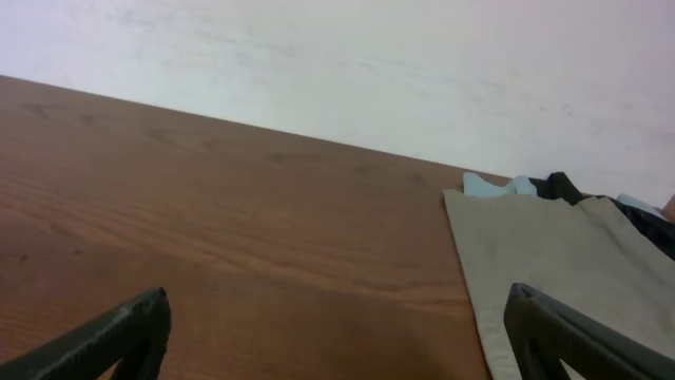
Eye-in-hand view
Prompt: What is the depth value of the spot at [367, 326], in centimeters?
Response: 29.4cm

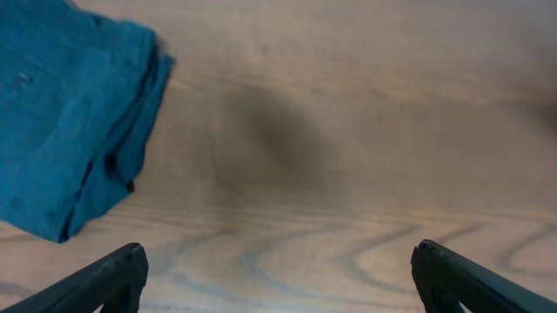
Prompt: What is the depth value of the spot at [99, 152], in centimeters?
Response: 29.4cm

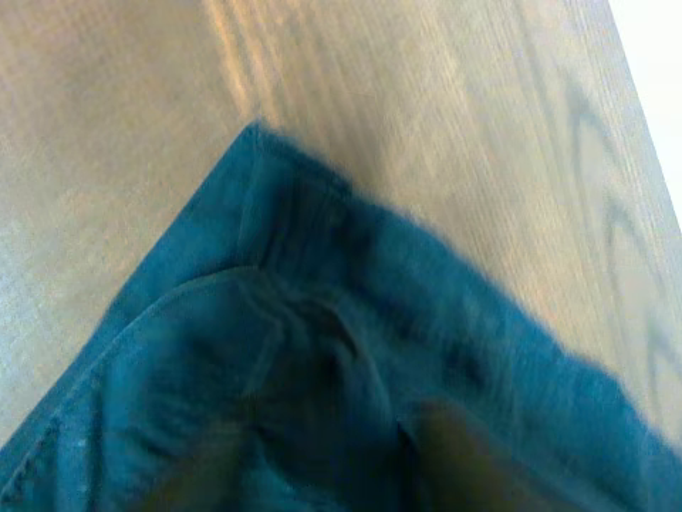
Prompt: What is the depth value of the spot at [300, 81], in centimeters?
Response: 22.4cm

